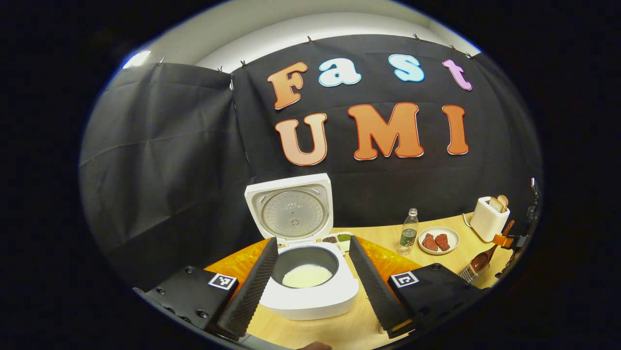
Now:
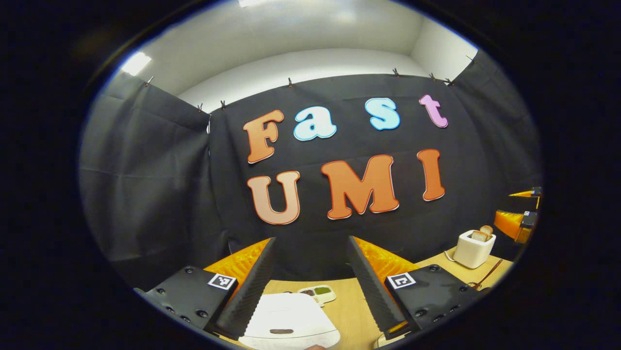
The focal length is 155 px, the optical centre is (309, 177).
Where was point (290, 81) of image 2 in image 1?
[309, 39]
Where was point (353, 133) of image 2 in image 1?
[378, 81]
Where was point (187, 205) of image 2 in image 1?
[217, 156]
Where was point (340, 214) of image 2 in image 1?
[366, 155]
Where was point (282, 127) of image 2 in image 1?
[306, 76]
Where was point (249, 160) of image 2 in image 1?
[276, 106]
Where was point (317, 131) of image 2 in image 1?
[341, 78]
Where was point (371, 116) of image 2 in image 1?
[395, 69]
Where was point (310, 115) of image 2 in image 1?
[334, 65]
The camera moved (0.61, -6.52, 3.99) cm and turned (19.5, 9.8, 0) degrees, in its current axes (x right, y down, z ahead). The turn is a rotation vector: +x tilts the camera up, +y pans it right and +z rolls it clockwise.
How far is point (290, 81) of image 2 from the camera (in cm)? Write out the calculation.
In image 1: (309, 39)
Lens distortion: too large to triangulate
Depth by eye ≈ 92.4 cm
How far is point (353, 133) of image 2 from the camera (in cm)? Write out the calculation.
In image 1: (378, 81)
Lens distortion: too large to triangulate
Depth by eye ≈ 75.5 cm
